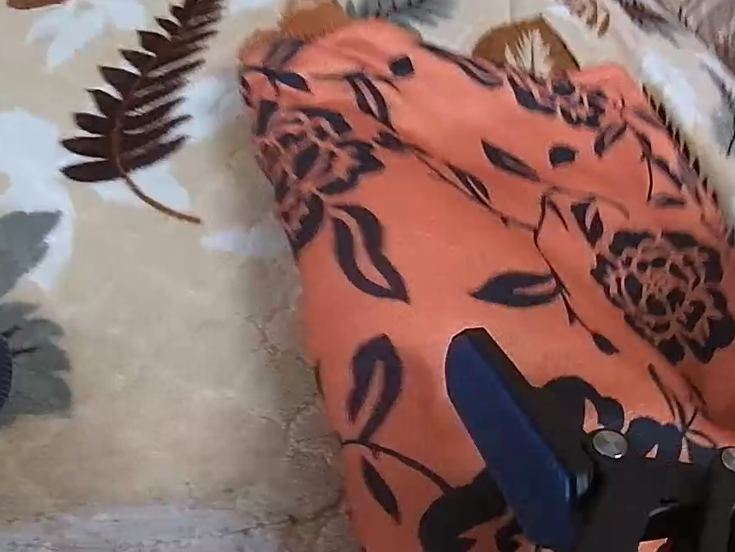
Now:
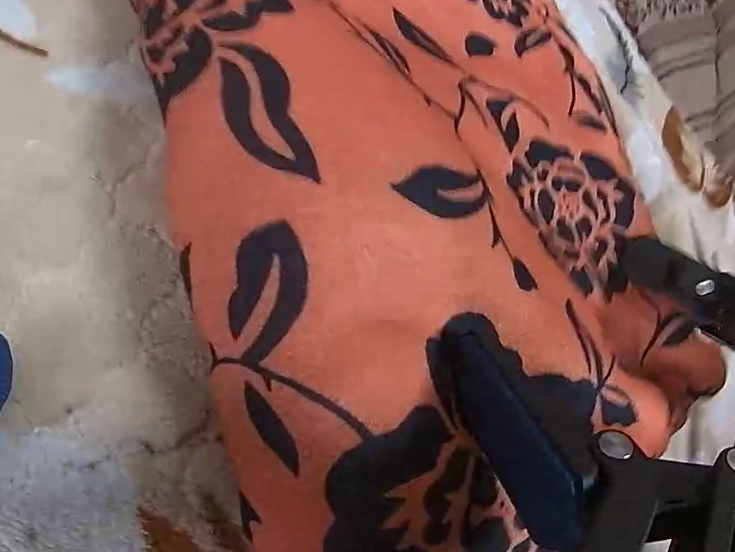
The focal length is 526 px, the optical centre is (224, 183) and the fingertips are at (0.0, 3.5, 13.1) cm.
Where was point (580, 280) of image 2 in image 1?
[670, 349]
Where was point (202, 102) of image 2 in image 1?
[321, 252]
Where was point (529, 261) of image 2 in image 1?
[610, 333]
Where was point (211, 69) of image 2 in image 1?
[325, 225]
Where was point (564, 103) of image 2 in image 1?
[642, 190]
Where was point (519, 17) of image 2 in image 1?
[596, 118]
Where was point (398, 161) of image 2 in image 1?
[477, 274]
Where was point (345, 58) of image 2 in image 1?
[429, 200]
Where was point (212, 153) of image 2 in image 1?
[331, 289]
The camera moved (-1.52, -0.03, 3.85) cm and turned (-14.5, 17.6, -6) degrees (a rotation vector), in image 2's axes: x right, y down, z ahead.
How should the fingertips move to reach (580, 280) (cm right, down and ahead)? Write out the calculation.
In image 1: (670, 349)
Lens distortion: too large to triangulate
Depth by eye: about 15.2 cm
Right of the camera: about 12.5 cm
Down from the camera: about 3.4 cm
Offset = (right, down, depth) - fingertips = (12.5, 3.4, 15.2) - (0.0, 3.5, 13.1) = (12.5, -0.1, 2.1) cm
Between the fingers? no
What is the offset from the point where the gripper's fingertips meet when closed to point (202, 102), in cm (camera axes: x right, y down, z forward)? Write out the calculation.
In image 1: (321, 252)
Lens distortion: small
With the camera's turn undone = (321, 252) rotated by (14.5, -17.6, 6) degrees = (157, 118)
Shift in x = 157 - 202 = -45 px
Pixels from centre = 157 - 224 = -67 px
Depth = (focal length * move right - pixels from centre * move ahead) / shift = (526 * (-1.52) - (-67) * 3.85) / (-45) = (-799.52 - (-257.95)) / (-45) = -541.57 / (-45) = 12.0 cm
Right of the camera = (x - centre x) * depth / focal length = (202 - 224) * 12.0 / 526 = -0.5 cm
Down from the camera = (y - centre y) * depth / focal length = (102 - 183) * 12.0 / 526 = -1.8 cm
Offset = (right, down, depth) - fingertips = (-0.5, -1.8, 12.0) - (0.0, 3.5, 13.1) = (-0.5, -5.3, -1.1) cm
Between the fingers? no
